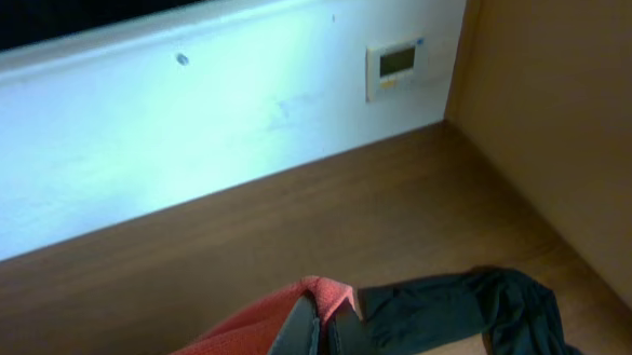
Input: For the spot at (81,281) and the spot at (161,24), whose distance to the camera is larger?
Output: The spot at (81,281)
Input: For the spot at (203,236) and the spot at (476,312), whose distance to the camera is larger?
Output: The spot at (203,236)
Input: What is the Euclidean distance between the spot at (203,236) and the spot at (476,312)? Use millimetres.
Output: 553 mm
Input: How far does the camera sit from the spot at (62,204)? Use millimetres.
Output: 726 mm
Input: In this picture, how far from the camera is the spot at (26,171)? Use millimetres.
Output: 651 mm
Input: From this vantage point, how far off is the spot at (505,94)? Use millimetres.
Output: 707 mm
